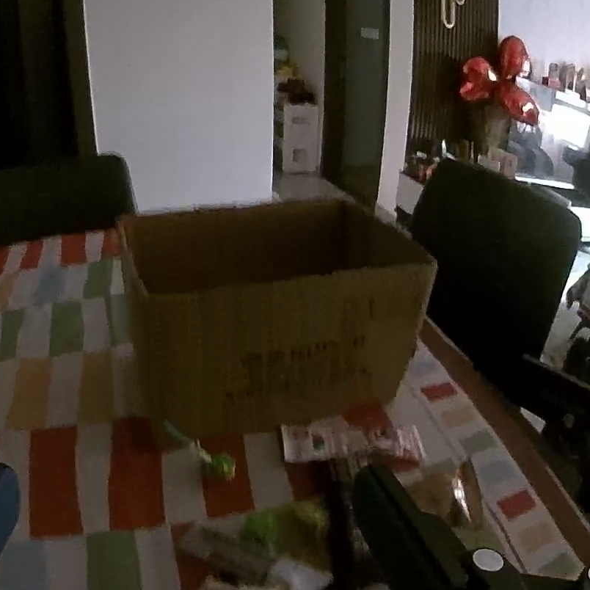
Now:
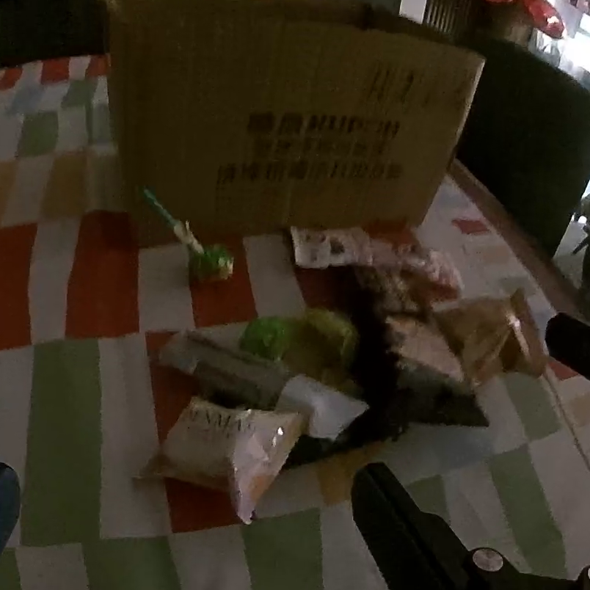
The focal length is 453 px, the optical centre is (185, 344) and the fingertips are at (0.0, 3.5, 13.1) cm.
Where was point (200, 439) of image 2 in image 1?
out of view
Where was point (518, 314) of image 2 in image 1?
[465, 482]
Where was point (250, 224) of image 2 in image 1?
[249, 427]
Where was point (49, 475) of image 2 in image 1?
out of view
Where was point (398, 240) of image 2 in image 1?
[370, 424]
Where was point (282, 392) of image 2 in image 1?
[270, 572]
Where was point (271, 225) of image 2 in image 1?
[265, 425]
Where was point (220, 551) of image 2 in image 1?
out of view
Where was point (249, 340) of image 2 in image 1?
[248, 532]
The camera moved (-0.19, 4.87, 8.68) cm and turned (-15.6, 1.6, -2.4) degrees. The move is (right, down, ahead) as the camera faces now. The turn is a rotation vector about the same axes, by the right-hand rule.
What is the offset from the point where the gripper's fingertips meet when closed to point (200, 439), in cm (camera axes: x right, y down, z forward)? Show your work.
Match in image 1: out of view, so can't triangulate
Estimated depth ≈ 17.7 cm
Right of the camera = (x - centre x) * depth / focal length = (200 - 185) * 17.7 / 453 = 0.6 cm
Down from the camera = (y - centre y) * depth / focal length = (439 - 344) * 17.7 / 453 = 3.7 cm
Offset = (right, down, depth) - fingertips = (0.6, 3.7, 17.7) - (0.0, 3.5, 13.1) = (0.6, 0.2, 4.6) cm
Between the fingers? no
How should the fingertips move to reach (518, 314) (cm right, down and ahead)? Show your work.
Match in image 1: (465, 482)
Lens distortion: too large to triangulate
Estimated depth ≈ 21.5 cm
Right of the camera ≈ 19.7 cm
Down from the camera ≈ -1.8 cm
Offset = (right, down, depth) - fingertips = (19.7, -1.8, 21.5) - (0.0, 3.5, 13.1) = (19.7, -5.3, 8.4) cm
Between the fingers? no
